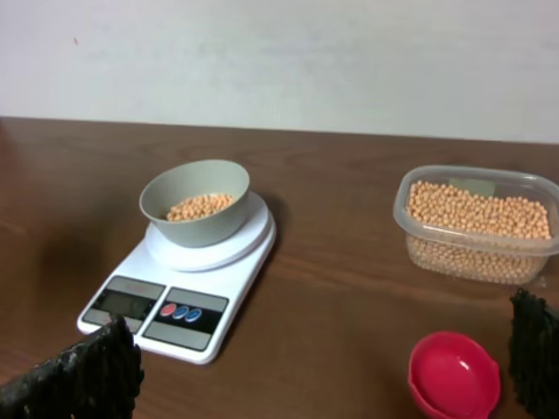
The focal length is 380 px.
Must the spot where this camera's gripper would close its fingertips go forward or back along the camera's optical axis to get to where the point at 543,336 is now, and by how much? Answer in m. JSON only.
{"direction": "back", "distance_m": 0.021}

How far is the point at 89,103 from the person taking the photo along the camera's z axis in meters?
0.849

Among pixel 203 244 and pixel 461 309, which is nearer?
pixel 461 309

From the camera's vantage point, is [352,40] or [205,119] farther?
[205,119]

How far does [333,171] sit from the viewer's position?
566 mm

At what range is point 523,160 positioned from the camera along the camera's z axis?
52.2cm

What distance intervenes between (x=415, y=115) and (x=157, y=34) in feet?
1.553

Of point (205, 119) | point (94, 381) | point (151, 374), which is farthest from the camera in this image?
point (205, 119)

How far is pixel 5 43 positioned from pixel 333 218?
0.820 m

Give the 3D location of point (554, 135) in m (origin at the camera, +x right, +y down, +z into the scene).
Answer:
(0.421, -0.113, 0.538)

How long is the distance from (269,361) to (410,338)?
12.6cm

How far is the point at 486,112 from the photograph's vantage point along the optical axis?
55.6cm

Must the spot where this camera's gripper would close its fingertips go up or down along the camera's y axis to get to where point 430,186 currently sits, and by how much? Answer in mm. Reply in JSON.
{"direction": "up", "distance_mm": 59}

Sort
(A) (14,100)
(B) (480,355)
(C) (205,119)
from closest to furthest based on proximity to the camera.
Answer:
(B) (480,355) → (C) (205,119) → (A) (14,100)

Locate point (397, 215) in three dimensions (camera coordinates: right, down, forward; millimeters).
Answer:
(115, 6, 358)

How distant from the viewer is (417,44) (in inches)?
21.15

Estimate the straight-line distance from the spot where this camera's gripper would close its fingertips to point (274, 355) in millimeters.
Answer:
261

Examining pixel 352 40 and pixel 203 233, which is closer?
pixel 203 233

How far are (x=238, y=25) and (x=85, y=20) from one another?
31.4 centimetres

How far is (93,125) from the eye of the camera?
2.791 ft

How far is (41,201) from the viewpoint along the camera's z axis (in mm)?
614

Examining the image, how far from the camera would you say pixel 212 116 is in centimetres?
74.9

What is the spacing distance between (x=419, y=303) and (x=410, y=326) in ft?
0.098

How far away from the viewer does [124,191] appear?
606 millimetres

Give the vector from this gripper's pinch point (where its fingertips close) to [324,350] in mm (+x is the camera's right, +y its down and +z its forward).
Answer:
(32, 91, 237)

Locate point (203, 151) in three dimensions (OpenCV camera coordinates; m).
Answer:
(-0.132, -0.101, 0.677)

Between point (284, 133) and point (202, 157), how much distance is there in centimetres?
15.4
